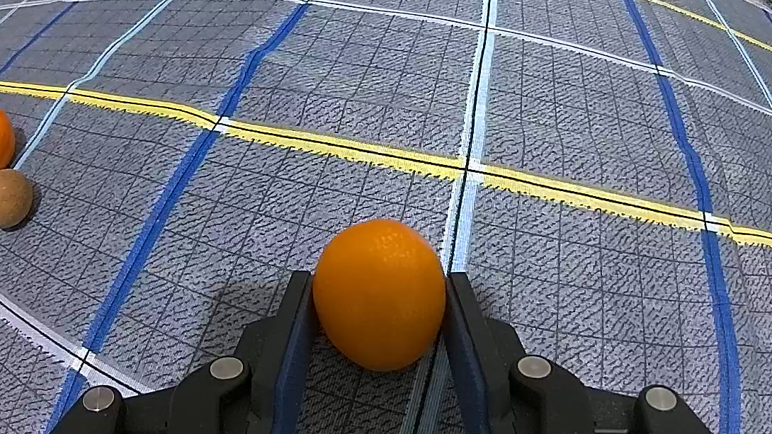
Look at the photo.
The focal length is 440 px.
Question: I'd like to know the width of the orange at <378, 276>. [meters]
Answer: 0.032

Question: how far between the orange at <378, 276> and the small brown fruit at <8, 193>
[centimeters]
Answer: 15.2

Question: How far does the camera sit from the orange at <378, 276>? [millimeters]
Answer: 99

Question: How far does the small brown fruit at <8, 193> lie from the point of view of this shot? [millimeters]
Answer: 129

